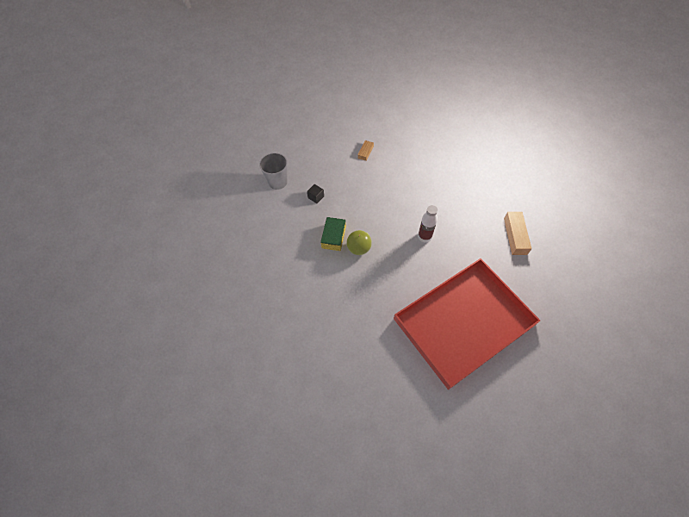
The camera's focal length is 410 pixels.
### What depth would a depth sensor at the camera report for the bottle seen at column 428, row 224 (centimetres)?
119.2

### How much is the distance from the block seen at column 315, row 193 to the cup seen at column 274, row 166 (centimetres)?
18.4

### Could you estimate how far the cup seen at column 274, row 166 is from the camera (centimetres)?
138.9

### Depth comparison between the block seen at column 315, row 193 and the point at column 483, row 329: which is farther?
block seen at column 315, row 193

